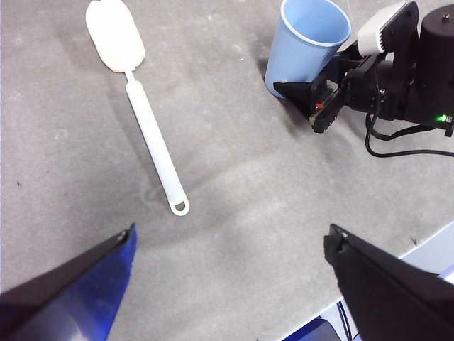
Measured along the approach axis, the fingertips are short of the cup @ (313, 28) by 0.329 m.
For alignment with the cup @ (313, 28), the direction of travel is right.
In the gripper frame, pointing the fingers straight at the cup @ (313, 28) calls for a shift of 0.098 m right and 0.095 m up.
